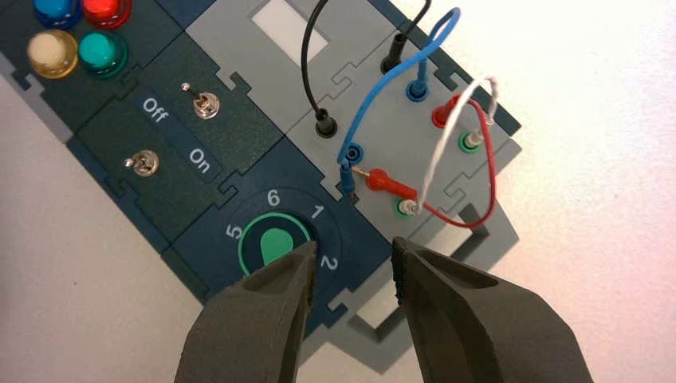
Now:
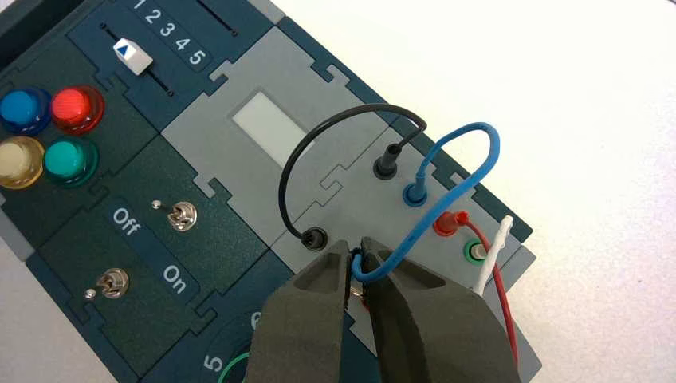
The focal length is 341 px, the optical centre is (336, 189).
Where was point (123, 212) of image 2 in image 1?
[152, 102]
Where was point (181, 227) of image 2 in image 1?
[205, 115]
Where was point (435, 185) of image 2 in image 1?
[436, 83]
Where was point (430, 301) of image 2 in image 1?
on the gripper
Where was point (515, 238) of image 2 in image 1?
[503, 130]
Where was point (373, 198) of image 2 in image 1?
[379, 93]
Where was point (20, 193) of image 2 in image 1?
[56, 82]
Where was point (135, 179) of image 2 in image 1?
[162, 72]
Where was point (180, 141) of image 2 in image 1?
[203, 38]
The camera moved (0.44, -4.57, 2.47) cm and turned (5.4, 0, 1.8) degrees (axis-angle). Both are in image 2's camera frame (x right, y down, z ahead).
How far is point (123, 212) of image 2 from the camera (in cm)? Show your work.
Match in image 1: (152, 102)
Lens distortion: small
With the camera's turn undone = (152, 102) rotated by (-5.4, 0, -1.8) degrees = (153, 141)
Shift in y = 141 - 212 = -71 px
Pixels from centre = 141 - 189 = -48 px
Depth = (focal length · move down - pixels from centre · move ahead) / shift = (341 · (-4.57) - (-48) · 2.47) / (-71) = (-1558.37 - (-118.56)) / (-71) = -1439.81 / (-71) = 20.3 cm
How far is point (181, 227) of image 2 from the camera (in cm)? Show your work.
Match in image 1: (205, 115)
Lens distortion: small
With the camera's turn undone = (205, 115) rotated by (-5.4, 0, -1.8) degrees = (205, 152)
Shift in y = 152 - 227 = -75 px
Pixels from centre = 152 - 189 = -37 px
Depth = (focal length · move down - pixels from centre · move ahead) / shift = (341 · (-4.57) - (-37) · 2.47) / (-75) = (-1558.37 - (-91.39)) / (-75) = -1466.98 / (-75) = 19.6 cm
